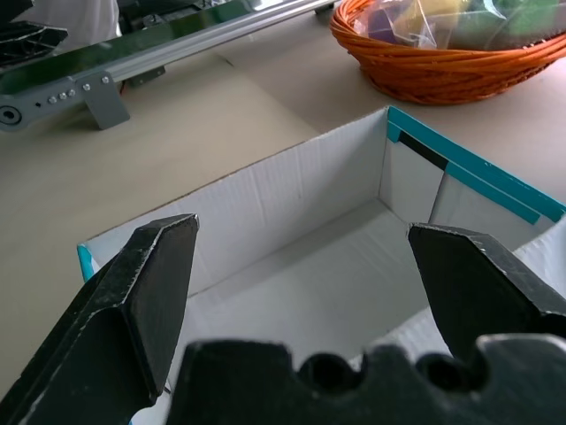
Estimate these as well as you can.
[request] At what distance from the camera does the surface at (462, 152) appear in m? A rough figure will do. Just the number.
[reply] 0.21
[request] At what distance from the camera does the surface at (278, 80) appear in m? A rough figure will do. Just the number.
[reply] 0.51
[request] At what distance from the camera does the surface at (268, 30) appear in m? A rough figure will do. Just the number.
[reply] 0.65
[request] At what distance from the camera does the surface at (494, 278) appear in m? A rough figure will do. Just the number.
[reply] 0.07
[request] At what distance from the camera does the surface at (217, 313) appear in m? A rough figure will do. Just the number.
[reply] 0.25
[request] At what distance from the camera does the surface at (540, 140) appear in m? A rough figure will do. Just the number.
[reply] 0.34
[request] Depth to the surface at (206, 39), please. (in m) A rough figure will do. Just the number.
[reply] 0.48
[request] How far from the surface at (540, 140) is the surface at (268, 30) in m? A rough figure will do. Just the number.
[reply] 0.49
